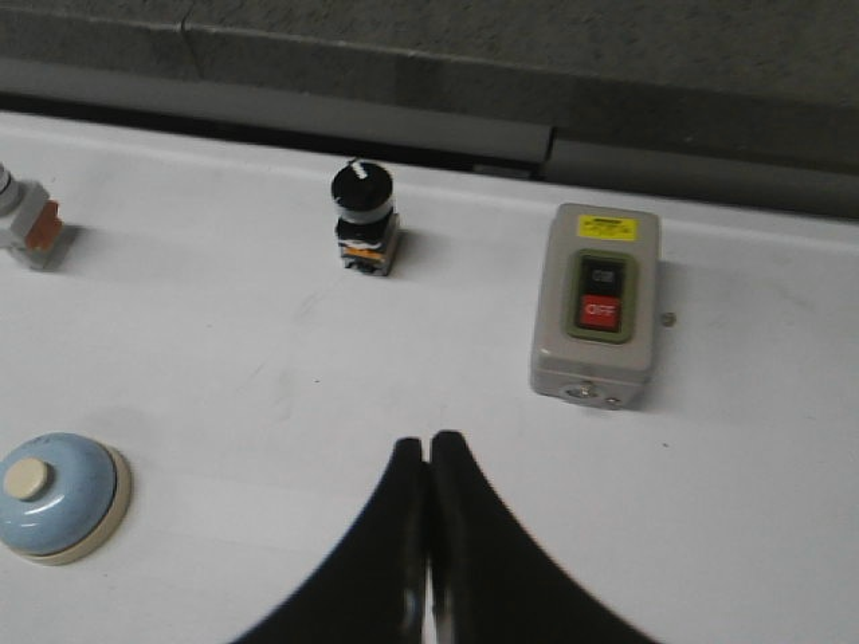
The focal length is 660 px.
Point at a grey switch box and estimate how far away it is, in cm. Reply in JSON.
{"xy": [592, 352], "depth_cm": 32.6}
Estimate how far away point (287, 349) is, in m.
0.388
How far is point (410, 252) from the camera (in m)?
0.421
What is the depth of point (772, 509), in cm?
33.3
